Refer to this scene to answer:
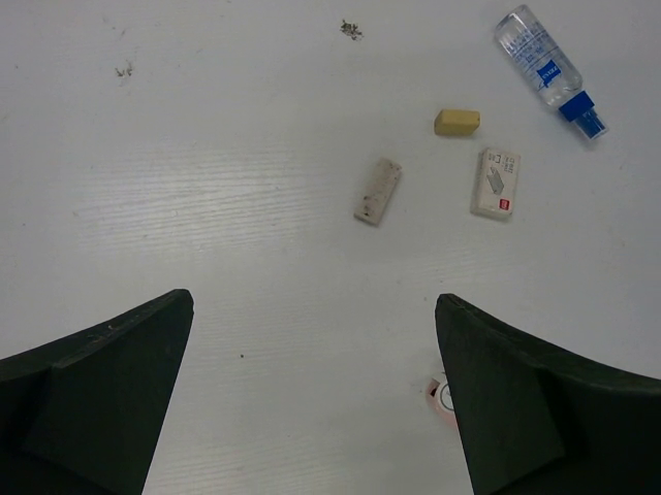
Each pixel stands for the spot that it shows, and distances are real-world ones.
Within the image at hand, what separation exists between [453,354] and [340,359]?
19.8 centimetres

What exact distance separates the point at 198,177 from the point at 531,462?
1.006 ft

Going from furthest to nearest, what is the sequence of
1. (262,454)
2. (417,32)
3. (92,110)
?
(417,32) > (92,110) > (262,454)

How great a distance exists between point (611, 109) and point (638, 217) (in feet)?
0.329

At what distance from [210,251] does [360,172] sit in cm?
13.9

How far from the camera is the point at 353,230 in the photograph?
1.087 feet

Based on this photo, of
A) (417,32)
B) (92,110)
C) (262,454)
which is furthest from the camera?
(417,32)

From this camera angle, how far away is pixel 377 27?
0.357m

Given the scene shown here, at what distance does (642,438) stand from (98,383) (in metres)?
0.101

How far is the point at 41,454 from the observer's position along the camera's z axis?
0.073m

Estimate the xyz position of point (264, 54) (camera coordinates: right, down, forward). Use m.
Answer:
(-0.053, -0.173, 0.347)

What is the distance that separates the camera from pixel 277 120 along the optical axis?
340 mm

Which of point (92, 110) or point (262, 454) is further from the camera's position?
point (92, 110)

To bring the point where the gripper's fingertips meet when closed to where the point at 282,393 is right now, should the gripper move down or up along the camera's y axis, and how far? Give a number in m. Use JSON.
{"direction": "down", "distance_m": 0.091}

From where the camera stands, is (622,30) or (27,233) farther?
(622,30)

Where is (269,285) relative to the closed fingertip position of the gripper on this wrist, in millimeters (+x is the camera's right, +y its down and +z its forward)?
(-40, 8, 172)

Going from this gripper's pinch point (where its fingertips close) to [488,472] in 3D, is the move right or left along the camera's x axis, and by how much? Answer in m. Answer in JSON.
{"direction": "right", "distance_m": 0.046}

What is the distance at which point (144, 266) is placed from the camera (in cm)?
31.7

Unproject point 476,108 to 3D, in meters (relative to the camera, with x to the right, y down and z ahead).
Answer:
(0.132, -0.128, 0.353)

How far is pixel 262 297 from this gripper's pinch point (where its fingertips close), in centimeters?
17.6

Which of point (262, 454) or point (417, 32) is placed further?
point (417, 32)

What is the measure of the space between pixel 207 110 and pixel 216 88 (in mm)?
22

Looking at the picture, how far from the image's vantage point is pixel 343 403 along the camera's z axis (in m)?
0.312

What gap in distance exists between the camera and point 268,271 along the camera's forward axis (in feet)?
1.057

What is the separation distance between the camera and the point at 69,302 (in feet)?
1.015

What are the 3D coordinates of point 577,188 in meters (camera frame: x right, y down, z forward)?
(0.219, -0.057, 0.349)

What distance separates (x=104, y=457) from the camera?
9.4 centimetres
